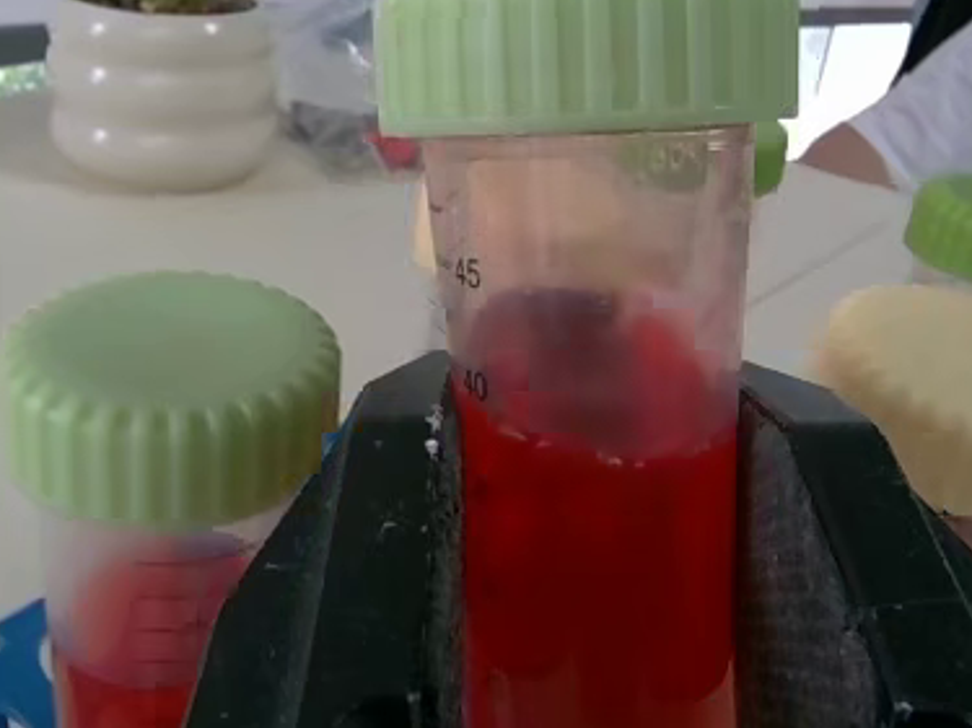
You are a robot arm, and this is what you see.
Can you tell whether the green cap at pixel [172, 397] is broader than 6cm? No.
